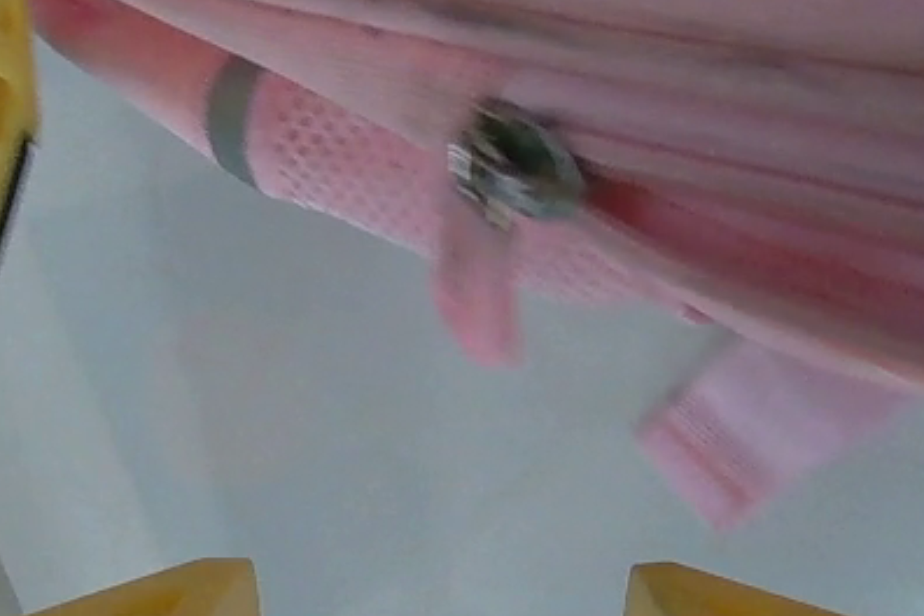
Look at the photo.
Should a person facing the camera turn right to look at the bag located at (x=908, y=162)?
no
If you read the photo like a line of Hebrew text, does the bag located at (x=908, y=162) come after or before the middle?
before
